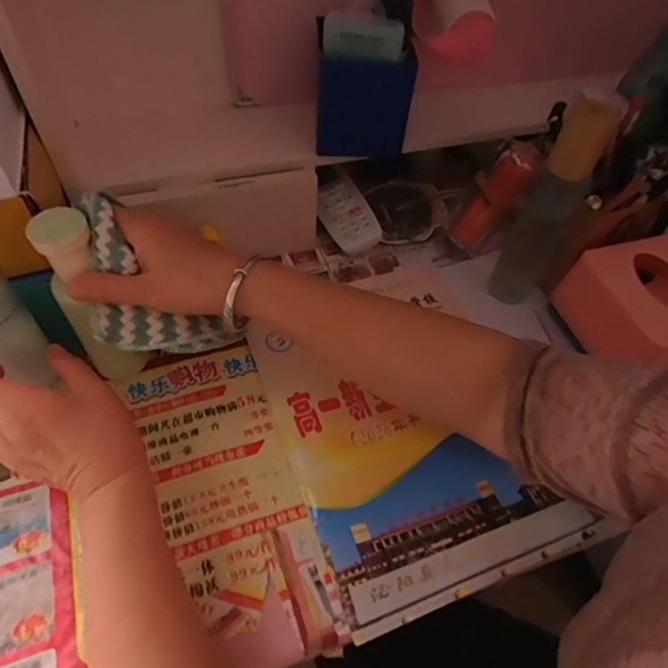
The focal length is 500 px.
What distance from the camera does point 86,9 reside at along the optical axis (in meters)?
0.436

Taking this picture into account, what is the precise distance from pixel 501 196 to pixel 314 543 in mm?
360

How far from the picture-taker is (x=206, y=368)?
1.436 ft

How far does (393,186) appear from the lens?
0.578 m

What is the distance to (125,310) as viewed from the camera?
34.5cm

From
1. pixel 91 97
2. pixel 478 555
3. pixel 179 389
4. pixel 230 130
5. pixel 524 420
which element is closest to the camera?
pixel 524 420

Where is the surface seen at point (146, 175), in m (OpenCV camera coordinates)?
(-0.199, -0.167, 0.532)

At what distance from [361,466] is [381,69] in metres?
0.332

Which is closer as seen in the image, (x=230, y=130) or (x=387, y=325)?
(x=387, y=325)

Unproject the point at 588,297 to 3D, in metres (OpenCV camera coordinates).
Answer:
(0.225, -0.032, 0.445)

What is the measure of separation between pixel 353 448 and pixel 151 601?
176 millimetres

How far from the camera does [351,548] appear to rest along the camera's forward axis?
1.140ft

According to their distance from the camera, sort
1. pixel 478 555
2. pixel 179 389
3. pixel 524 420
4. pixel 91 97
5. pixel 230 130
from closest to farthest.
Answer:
pixel 524 420 < pixel 478 555 < pixel 179 389 < pixel 91 97 < pixel 230 130

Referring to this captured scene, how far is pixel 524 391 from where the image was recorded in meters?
0.310

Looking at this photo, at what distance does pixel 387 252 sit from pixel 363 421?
8.23 inches

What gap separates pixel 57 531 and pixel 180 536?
0.084 metres

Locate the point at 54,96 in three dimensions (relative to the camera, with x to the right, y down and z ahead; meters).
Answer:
(-0.258, -0.218, 0.464)

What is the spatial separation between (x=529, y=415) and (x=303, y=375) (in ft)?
0.624

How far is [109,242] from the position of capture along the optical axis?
0.322 metres

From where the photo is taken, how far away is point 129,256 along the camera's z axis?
1.079ft

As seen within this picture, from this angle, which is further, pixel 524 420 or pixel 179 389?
pixel 179 389

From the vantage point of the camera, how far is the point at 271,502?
0.370 meters

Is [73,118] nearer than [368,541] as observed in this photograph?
No
